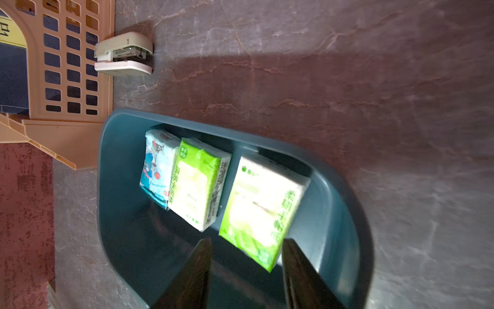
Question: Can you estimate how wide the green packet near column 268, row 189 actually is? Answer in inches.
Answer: 2.1 inches

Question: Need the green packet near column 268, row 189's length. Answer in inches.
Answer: 2.9 inches

